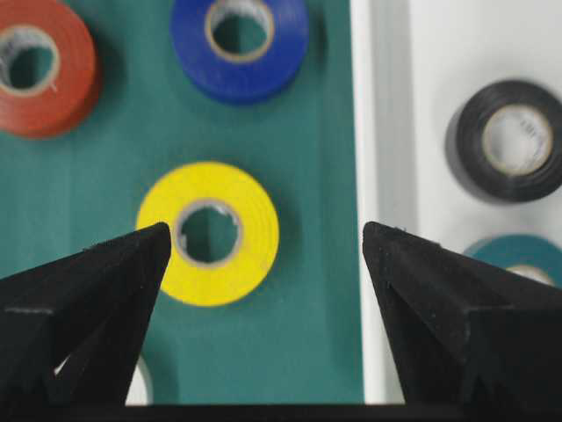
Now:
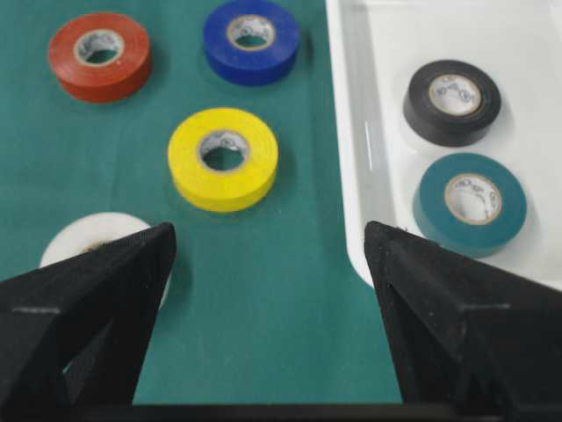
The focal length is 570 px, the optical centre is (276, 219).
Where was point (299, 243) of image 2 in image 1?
[304, 344]
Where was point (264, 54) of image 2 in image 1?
[259, 67]
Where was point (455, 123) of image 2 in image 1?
[512, 188]
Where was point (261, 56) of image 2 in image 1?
[254, 70]
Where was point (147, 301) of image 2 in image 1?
on the gripper
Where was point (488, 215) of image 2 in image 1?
hidden
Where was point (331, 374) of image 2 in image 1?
out of view
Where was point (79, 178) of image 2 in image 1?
[24, 260]
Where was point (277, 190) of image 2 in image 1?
[277, 269]
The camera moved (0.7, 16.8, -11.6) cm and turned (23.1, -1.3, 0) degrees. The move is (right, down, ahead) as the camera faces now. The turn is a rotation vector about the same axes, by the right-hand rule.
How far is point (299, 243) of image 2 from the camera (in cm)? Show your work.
Match in image 1: (304, 344)
Lens distortion: small
Without the rotation = (304, 344) rotated by (-23.1, 1.3, 0) degrees = (324, 626)
Shift in y = 626 - 243 = 383 px
Pixels from centre = 626 - 219 = 407 px
Depth = (focal length * move down - pixels from centre * move ahead) / shift = (570 * 16.8 - 407 * (-11.6)) / 383 = (9576 - (-4721.2)) / 383 = 14297.2 / 383 = 37.3 cm
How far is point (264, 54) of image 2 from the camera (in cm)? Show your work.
Match in image 1: (259, 67)
Lens distortion: small
Without the rotation = (259, 67) rotated by (-23.1, 1.3, 0) degrees = (272, 301)
Shift in y = 301 - 54 = 247 px
Pixels from centre = 301 - 219 = 82 px
Depth = (focal length * move down - pixels from centre * move ahead) / shift = (570 * 16.8 - 82 * (-11.6)) / 247 = (9576 - (-951.2)) / 247 = 10527.2 / 247 = 42.6 cm
